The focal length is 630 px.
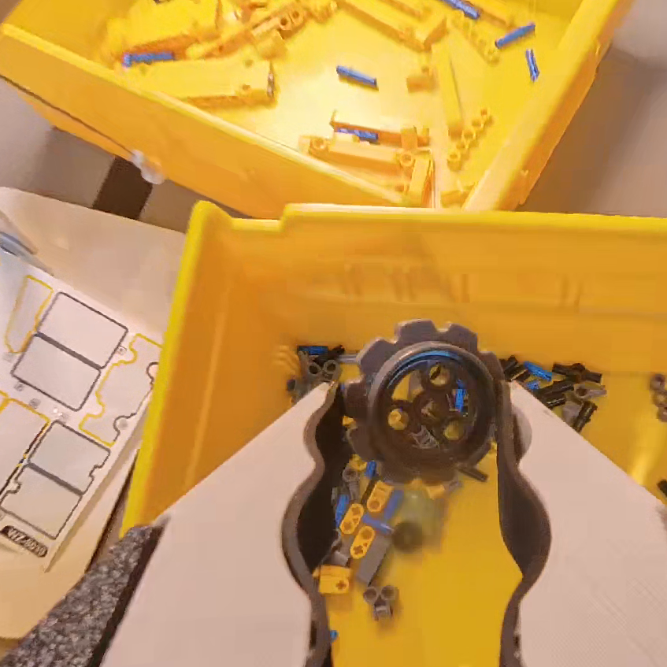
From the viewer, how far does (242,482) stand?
10.4cm

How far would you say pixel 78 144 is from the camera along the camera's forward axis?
0.432 metres

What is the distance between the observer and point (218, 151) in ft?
1.000

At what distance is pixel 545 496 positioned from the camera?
94 millimetres

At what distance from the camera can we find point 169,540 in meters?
0.092

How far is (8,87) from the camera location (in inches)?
18.19

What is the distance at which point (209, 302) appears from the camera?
26.4 centimetres

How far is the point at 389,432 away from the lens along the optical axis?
140 mm

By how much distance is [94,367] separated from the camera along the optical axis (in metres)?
0.353
